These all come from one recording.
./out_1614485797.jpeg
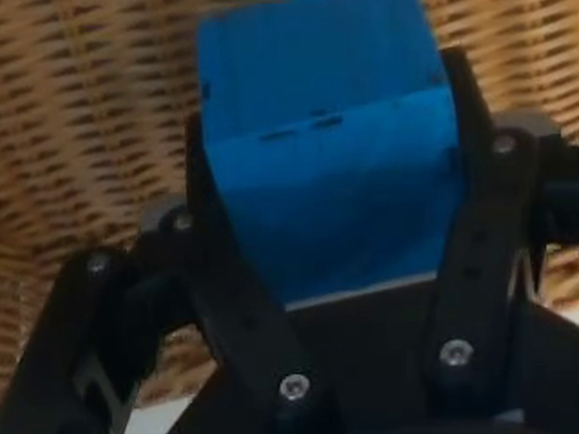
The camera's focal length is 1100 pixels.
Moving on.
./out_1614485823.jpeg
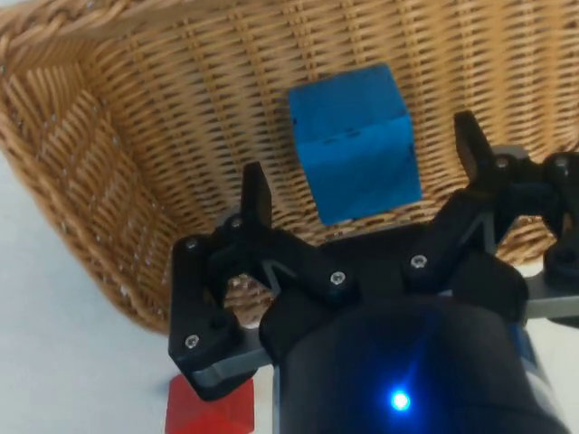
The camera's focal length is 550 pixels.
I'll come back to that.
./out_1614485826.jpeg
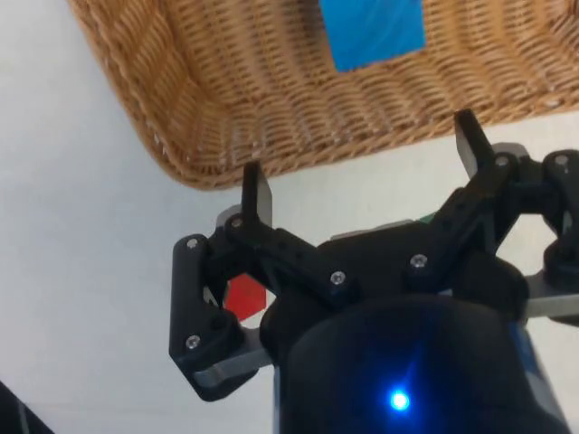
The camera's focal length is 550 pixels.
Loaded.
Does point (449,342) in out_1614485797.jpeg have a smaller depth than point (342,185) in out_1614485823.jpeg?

Yes

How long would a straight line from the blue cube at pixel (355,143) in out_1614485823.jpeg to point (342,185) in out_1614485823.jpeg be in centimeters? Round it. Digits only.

2

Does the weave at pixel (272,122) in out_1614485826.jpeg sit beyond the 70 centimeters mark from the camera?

No

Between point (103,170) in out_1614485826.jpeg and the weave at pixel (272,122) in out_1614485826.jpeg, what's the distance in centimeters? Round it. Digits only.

15

